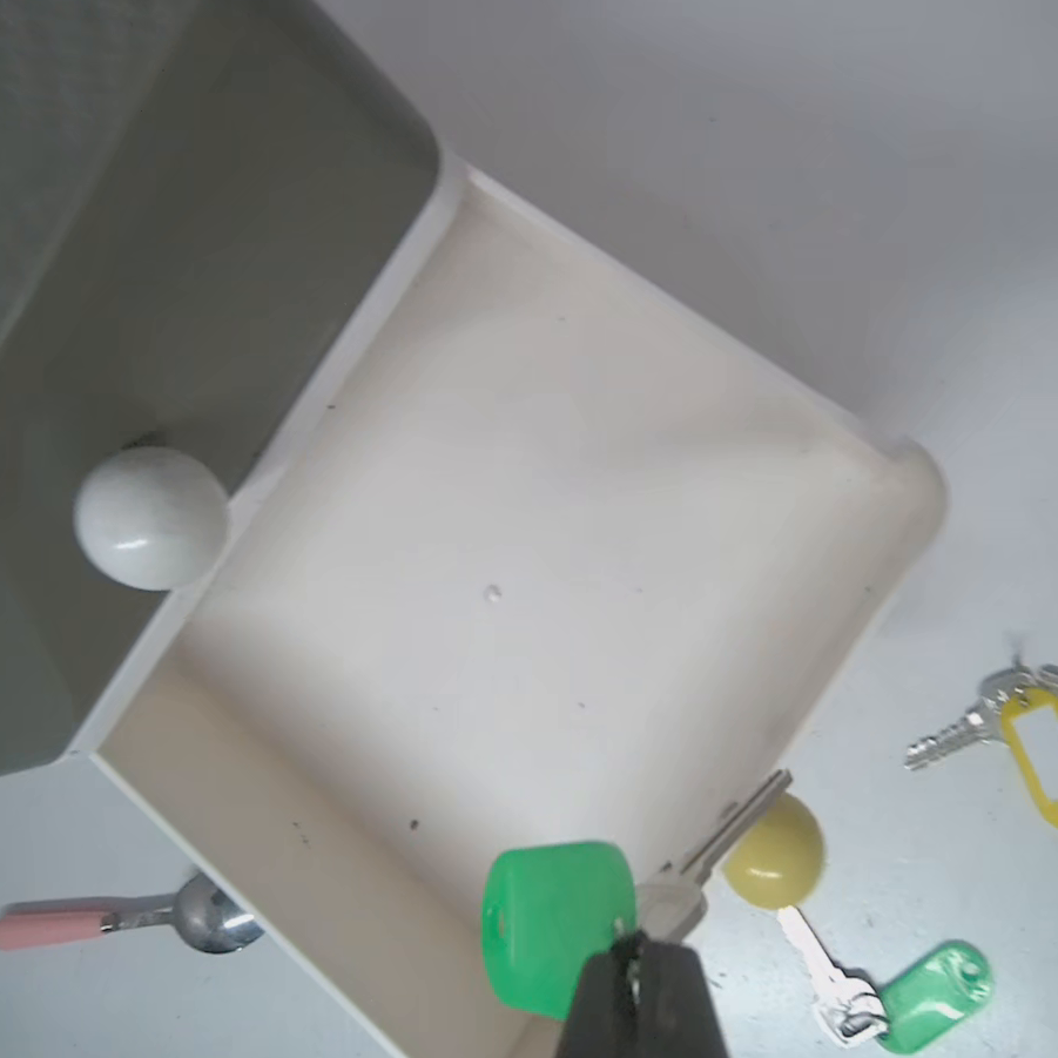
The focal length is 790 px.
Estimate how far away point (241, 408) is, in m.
0.184
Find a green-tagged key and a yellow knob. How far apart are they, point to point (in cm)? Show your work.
Green-tagged key: pixel (943, 988), depth: about 28.8 cm
Yellow knob: pixel (770, 870), depth: about 20.4 cm
Offset across the image: about 11.5 cm
Depth offset = 28.8 - 20.4 = 8.4 cm
Total distance = sqrt(offset across the image^2 + depth offset^2) = sqrt(11.5^2 + 8.4^2) = 14.2 cm
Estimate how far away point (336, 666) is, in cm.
32.2
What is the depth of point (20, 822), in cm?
41.7
